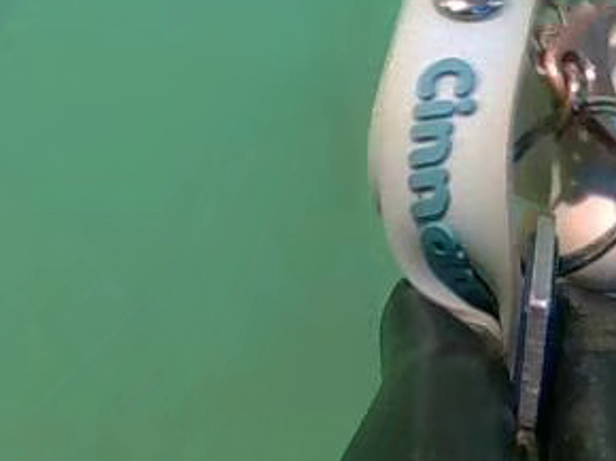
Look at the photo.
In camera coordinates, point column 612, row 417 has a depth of 0.066 m.
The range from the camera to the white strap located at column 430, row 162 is 0.084 m.
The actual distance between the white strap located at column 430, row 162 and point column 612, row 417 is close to 0.031 m.
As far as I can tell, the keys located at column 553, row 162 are 0.093 m from the camera.
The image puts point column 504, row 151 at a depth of 0.082 m.
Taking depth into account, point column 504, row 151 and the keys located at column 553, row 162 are 0.014 m apart.
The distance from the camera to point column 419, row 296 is 0.089 m.
